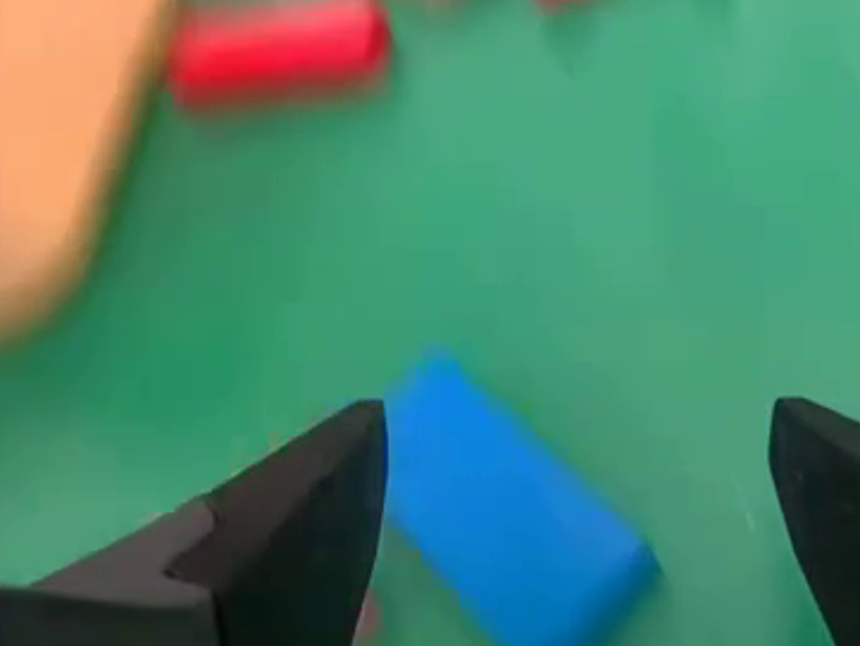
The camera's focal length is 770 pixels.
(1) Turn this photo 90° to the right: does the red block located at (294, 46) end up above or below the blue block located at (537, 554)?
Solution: above
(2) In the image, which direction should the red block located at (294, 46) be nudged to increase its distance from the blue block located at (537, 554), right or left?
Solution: left
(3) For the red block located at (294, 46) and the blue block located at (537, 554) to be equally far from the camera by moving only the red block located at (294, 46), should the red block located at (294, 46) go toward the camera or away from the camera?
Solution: toward the camera
